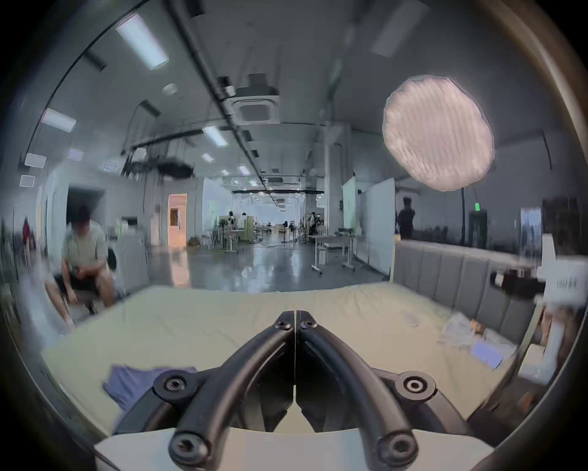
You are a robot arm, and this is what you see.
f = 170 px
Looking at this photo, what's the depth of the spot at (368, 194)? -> ~371.9 cm
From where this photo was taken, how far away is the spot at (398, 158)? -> ~117.3 cm
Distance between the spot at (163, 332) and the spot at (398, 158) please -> ~189.2 cm
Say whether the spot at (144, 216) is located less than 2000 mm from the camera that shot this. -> no
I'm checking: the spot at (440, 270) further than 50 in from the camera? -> no
